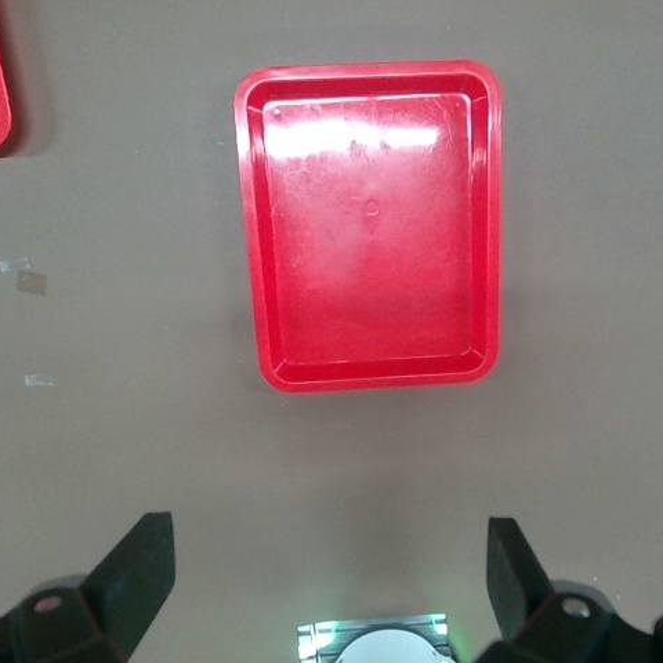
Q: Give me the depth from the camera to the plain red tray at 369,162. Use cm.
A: 56.3 cm
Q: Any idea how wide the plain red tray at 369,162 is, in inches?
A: 10.4 in
